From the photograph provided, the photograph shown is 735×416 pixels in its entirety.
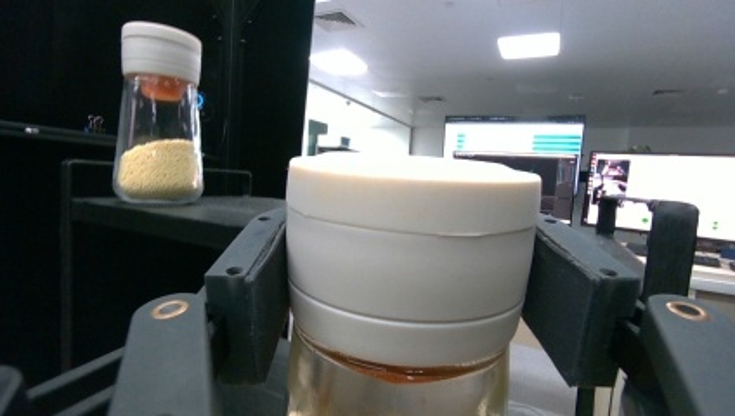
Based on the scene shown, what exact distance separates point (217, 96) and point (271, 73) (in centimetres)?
21.3

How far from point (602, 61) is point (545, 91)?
0.869 meters

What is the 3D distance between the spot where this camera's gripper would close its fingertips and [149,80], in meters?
0.229

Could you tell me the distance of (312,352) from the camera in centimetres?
8.3

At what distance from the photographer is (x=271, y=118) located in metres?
1.362

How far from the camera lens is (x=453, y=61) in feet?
14.033

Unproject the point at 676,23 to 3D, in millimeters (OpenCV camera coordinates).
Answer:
(2634, -1571, 3189)

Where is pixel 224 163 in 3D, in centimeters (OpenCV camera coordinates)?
(-51.5, -15.9, 135.8)

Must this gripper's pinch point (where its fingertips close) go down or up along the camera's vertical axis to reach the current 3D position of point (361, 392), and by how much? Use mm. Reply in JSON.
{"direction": "down", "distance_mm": 32}

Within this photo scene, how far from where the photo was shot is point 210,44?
1.353m

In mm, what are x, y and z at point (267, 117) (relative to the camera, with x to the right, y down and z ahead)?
(-360, -329, 1365)

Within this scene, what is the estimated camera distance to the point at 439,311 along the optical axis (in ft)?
0.237

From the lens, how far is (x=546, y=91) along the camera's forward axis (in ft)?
15.621

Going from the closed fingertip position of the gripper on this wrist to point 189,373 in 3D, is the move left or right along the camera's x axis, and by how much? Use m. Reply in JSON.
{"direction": "left", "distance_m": 0.036}

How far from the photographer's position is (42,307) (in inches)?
38.03

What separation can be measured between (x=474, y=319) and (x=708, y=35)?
4.652 metres

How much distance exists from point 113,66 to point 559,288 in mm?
1378

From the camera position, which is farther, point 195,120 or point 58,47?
point 58,47

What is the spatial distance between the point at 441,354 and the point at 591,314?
1.18 inches

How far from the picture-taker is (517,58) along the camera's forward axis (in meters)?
4.041

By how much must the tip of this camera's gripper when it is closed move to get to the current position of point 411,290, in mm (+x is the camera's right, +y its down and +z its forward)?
(0, 9, -41)

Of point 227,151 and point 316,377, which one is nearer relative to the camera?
point 316,377

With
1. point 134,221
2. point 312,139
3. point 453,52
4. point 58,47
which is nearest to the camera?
point 134,221

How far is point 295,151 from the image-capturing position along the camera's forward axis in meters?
1.359

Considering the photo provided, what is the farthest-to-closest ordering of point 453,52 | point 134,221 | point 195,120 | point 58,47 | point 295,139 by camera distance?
point 453,52 → point 295,139 → point 58,47 → point 195,120 → point 134,221

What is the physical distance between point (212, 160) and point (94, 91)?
0.396m

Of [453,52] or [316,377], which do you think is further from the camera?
[453,52]
